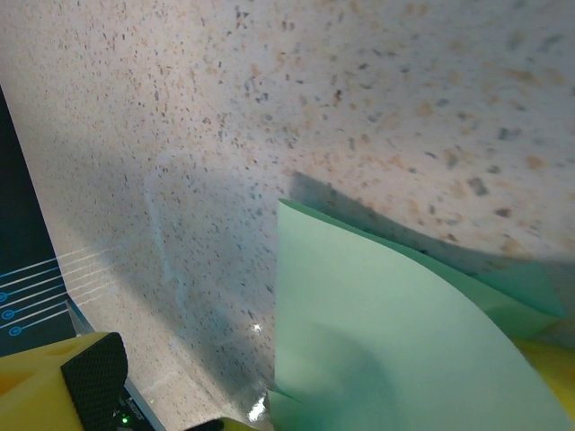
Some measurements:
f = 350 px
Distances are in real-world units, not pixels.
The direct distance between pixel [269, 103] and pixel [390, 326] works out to eighty-two millimetres.
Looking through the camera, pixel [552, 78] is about sixty-five millimetres away.
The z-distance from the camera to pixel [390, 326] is one hundred six millimetres.
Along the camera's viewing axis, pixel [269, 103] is one hundred twenty millimetres out.
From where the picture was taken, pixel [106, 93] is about two hundred twenty millimetres away.
